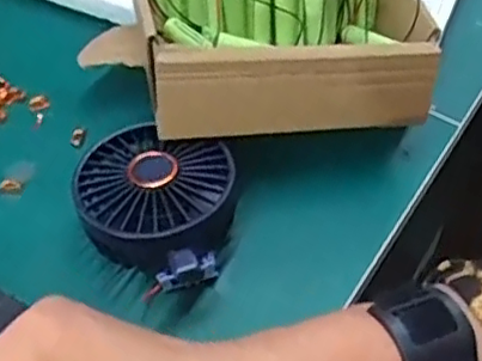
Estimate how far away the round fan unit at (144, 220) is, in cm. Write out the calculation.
Edges: (151, 123), (151, 296)
True span: about 9.7 cm
Span in the image = 296 - 123 = 173 px
Focal length: about 740 px
Distance = focal length * true span / span in the image = 740 * 9.7 / 173 = 41.5 cm
